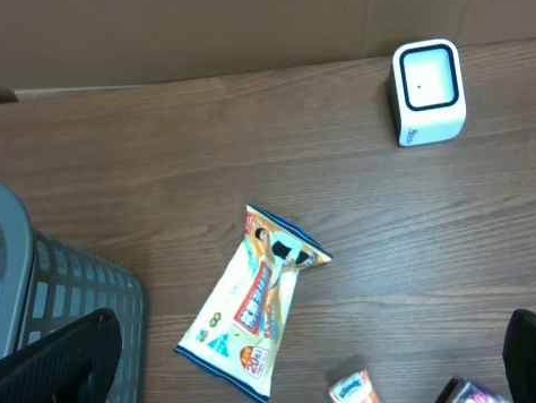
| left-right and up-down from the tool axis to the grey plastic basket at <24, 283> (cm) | left 19.2, then down 8.8 |
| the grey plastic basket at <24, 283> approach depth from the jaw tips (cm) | 12.6 |
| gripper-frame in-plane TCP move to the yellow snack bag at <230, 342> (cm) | left 9.5, then down 29.2 |
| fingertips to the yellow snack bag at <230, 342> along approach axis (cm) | 26.5 |
